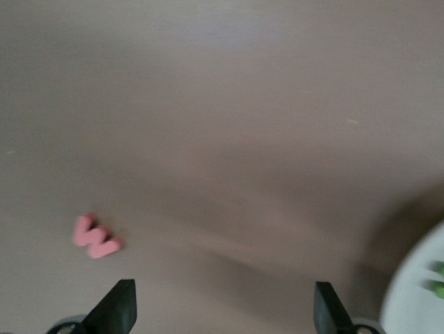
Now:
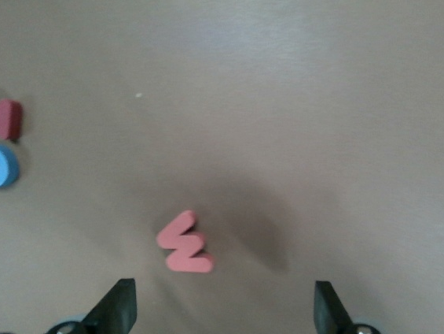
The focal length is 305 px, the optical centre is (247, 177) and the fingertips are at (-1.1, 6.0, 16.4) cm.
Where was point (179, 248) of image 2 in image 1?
[91, 241]
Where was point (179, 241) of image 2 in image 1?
[89, 237]
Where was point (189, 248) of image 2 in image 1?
[97, 238]
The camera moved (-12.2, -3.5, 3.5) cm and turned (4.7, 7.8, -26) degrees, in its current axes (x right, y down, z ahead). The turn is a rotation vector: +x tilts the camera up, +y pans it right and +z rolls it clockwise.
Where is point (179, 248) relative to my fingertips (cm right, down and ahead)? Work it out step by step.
Match in image 1: (91, 241)
Lens distortion: small
Corrected for the turn = (91, 241) rotated by (-4.7, -7.8, 26) degrees = (13, 181)
Parallax in x = 13 - 179 = -166 px
Pixels from centre = 13 - 247 = -234 px
Depth = (focal length × move right - pixels from centre × move ahead) / parallax = (305 × (-12.2) - (-234) × 3.5) / (-166) = (-3721 - (-819)) / (-166) = -2902 / (-166) = 17.5 cm
Right of the camera = (x - centre x) × depth / focal length = (179 - 247) × 17.5 / 305 = -3.9 cm
Down from the camera = (y - centre y) × depth / focal length = (248 - 177) × 17.5 / 305 = 4.1 cm
Offset = (right, down, depth) - fingertips = (-3.9, 4.1, 17.5) - (-1.1, 6.0, 16.4) = (-2.8, -1.9, 1.1) cm
Between the fingers? maybe
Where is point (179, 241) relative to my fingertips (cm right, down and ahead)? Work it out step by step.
Match in image 1: (89, 237)
Lens distortion: small
Corrected for the turn = (89, 237) rotated by (-4.7, -7.8, 26) degrees = (13, 176)
Parallax in x = 13 - 179 = -166 px
Pixels from centre = 13 - 247 = -234 px
Depth = (focal length × move right - pixels from centre × move ahead) / parallax = (305 × (-12.2) - (-234) × 3.5) / (-166) = (-3721 - (-819)) / (-166) = -2902 / (-166) = 17.5 cm
Right of the camera = (x - centre x) × depth / focal length = (179 - 247) × 17.5 / 305 = -3.9 cm
Down from the camera = (y - centre y) × depth / focal length = (241 - 177) × 17.5 / 305 = 3.7 cm
Offset = (right, down, depth) - fingertips = (-3.9, 3.7, 17.5) - (-1.1, 6.0, 16.4) = (-2.8, -2.3, 1.1) cm
Between the fingers? no
